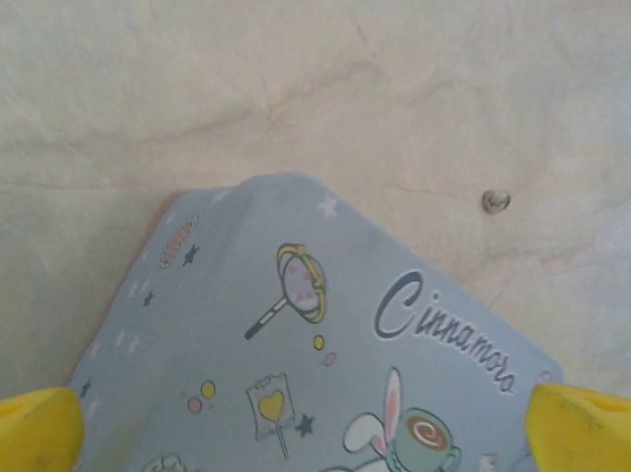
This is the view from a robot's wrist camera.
Depth-wise, the point at x=176, y=309 or the small metal screw at x=495, y=201: which comes first?
the point at x=176, y=309
distance from the point at x=176, y=309 to the small metal screw at x=495, y=201 (inches)?
9.4 in
Need depth of the point at x=40, y=52 from the camera. Use inches.
5.4 in
